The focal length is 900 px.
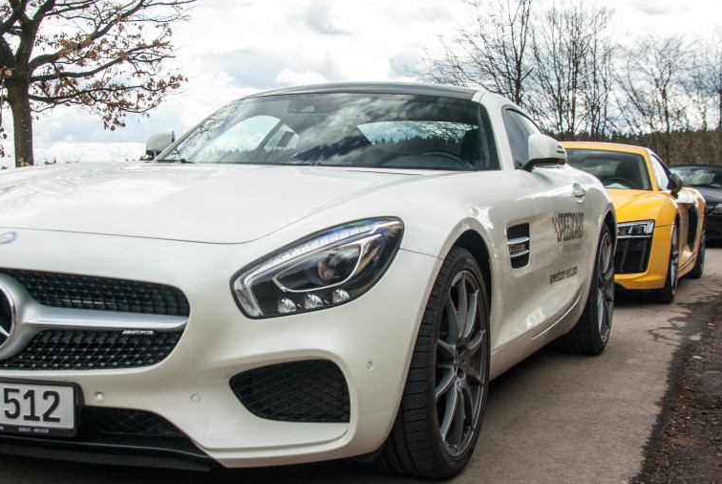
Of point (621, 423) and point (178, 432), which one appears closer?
point (178, 432)

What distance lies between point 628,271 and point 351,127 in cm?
410

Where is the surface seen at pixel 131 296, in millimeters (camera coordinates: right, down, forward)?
(-637, 150, 2449)

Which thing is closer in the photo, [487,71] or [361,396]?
[361,396]

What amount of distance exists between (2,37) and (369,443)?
13.1 meters

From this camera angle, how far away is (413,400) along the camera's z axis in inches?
105

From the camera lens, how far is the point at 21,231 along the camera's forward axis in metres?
2.59

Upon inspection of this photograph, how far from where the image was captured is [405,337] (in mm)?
2565

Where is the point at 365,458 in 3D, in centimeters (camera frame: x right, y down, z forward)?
(1, 63, 263)

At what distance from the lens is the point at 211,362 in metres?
2.40

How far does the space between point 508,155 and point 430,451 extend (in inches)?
71.1

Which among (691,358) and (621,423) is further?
(691,358)

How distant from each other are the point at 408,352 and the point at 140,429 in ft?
2.58

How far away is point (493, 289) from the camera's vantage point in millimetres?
3320

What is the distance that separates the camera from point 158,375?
7.89ft

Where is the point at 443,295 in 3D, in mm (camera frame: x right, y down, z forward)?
(251, 162, 2769)

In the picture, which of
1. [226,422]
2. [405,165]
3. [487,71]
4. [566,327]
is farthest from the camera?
[487,71]

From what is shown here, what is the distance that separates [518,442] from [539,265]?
871 millimetres

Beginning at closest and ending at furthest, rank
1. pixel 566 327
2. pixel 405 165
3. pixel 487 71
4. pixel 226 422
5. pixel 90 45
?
pixel 226 422, pixel 405 165, pixel 566 327, pixel 90 45, pixel 487 71

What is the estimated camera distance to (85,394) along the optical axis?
2.43 metres

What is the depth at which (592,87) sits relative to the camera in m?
27.1

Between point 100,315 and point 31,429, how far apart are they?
0.37 meters

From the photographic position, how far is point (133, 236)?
8.29ft
